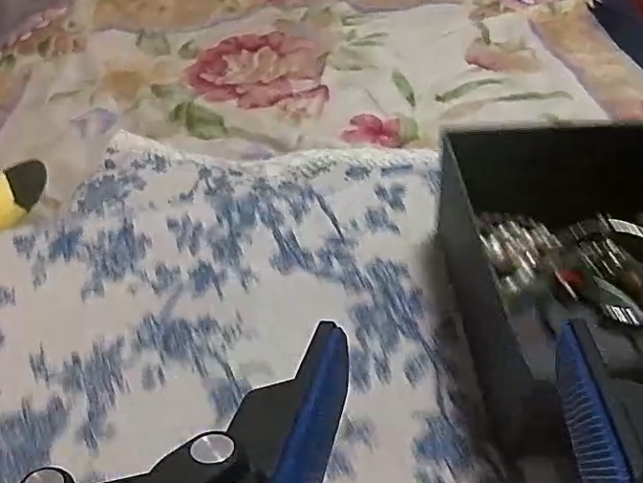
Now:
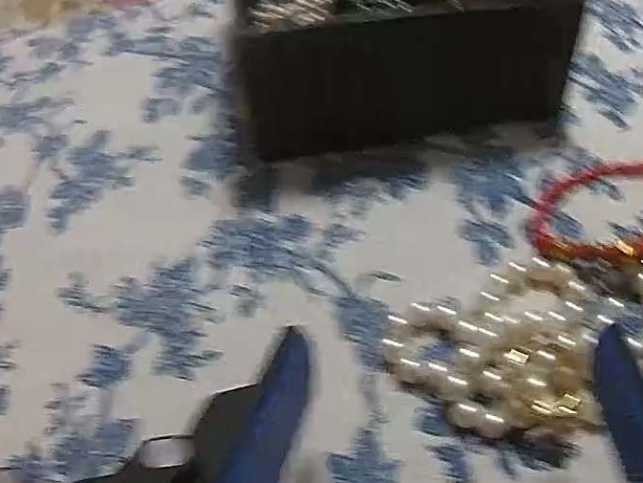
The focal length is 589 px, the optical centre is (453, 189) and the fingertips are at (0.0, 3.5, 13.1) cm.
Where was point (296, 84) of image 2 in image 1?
[549, 393]
